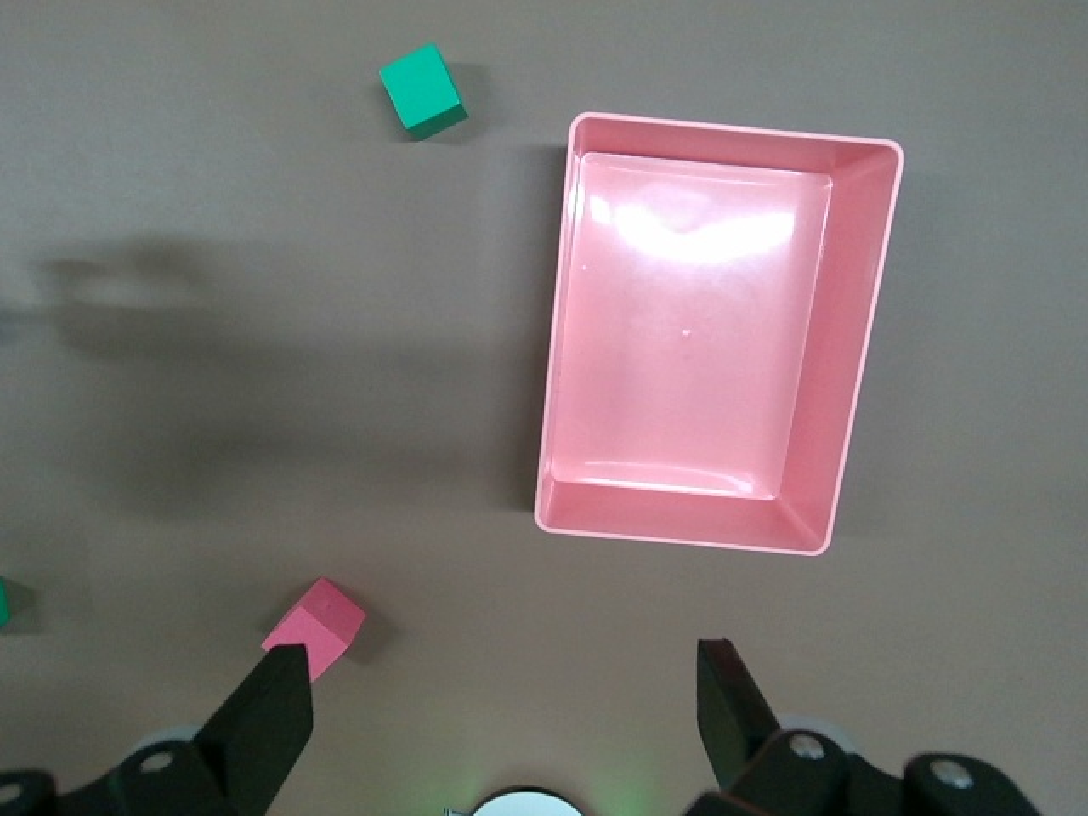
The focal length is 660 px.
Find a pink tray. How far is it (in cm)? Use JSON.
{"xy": [687, 519], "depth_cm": 57.4}
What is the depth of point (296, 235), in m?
0.584
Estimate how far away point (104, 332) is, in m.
0.608
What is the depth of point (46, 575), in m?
0.665
